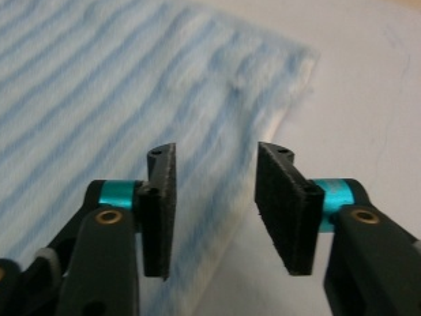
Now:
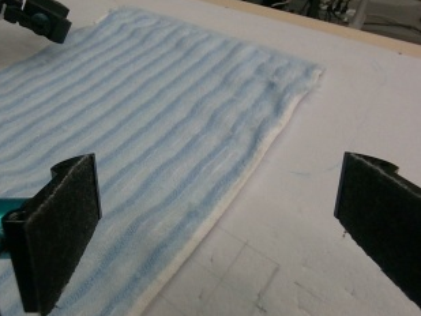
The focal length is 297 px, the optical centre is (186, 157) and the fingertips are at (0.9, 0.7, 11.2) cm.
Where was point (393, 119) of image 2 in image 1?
out of view
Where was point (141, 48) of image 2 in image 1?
[26, 23]
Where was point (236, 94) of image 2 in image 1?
[179, 114]
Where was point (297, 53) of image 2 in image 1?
[275, 23]
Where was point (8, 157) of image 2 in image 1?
out of view
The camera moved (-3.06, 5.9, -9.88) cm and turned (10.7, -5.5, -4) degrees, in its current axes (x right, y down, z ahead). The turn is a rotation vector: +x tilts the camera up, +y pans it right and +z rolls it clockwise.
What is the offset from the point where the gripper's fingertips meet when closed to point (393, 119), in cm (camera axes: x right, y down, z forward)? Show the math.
Match in image 1: out of view, so can't triangulate
Estimated depth ≈ 22.2 cm
Right of the camera = (x - centre x) · depth / focal length = (393 - 186) · 22.2 / 297 = 15.5 cm
Down from the camera = (y - centre y) · depth / focal length = (119 - 157) · 22.2 / 297 = -2.8 cm
Offset = (right, down, depth) - fingertips = (15.5, -2.8, 22.2) - (0.9, 0.7, 11.2) = (14.6, -3.5, 11.0) cm
Between the fingers? no
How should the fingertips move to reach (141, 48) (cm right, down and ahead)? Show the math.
Match in image 1: (26, 23)
Lens distortion: small
Without the rotation = (26, 23) rotated by (-10.7, 5.5, 4) degrees = (77, 81)
Parallax in x = 77 - 141 = -64 px
Pixels from centre = 77 - 186 = -109 px
Depth = (focal length · move right - pixels from centre · move ahead) / parallax = (297 · (-3.06) - (-109) · (-9.88)) / (-64) = (-908.82 - 1076.92) / (-64) = -1985.74 / (-64) = 31.0 cm
Right of the camera = (x - centre x) · depth / focal length = (141 - 186) · 31.0 / 297 = -4.7 cm
Down from the camera = (y - centre y) · depth / focal length = (48 - 157) · 31.0 / 297 = -11.4 cm
Offset = (right, down, depth) - fingertips = (-4.7, -11.4, 31.0) - (0.9, 0.7, 11.2) = (-5.6, -12.1, 19.8) cm
Between the fingers? no
